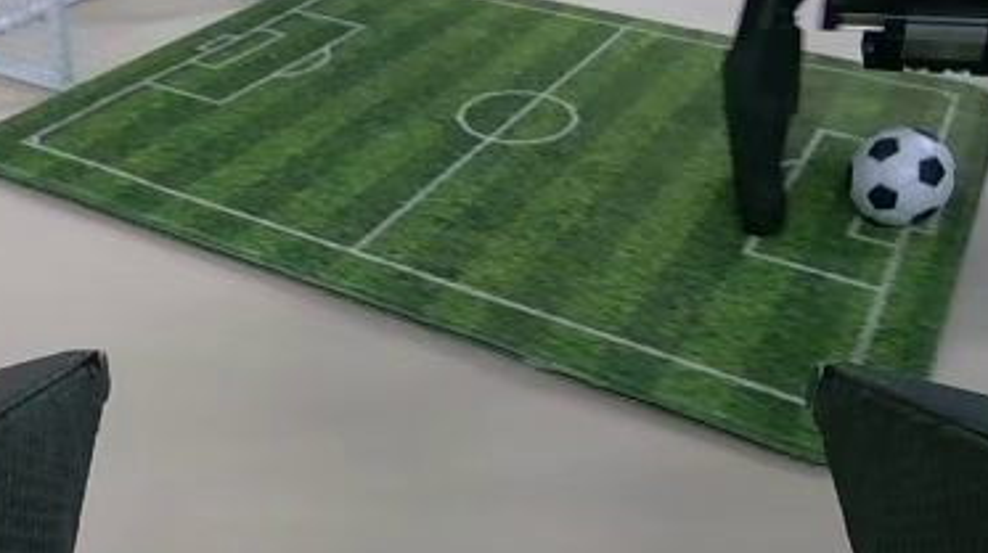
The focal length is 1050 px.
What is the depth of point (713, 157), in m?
0.269
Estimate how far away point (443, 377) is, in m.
0.199
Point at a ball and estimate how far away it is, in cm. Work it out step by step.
Location: (901, 168)
Edge pixels: (851, 177), (954, 177)
Apparent span = 954 - 851 = 103 px
True span ≈ 2.2 cm
Distance from the camera = focal length · true span / apparent span = 1050 · 2.2 / 103 = 22.4 cm
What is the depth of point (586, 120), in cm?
28.8
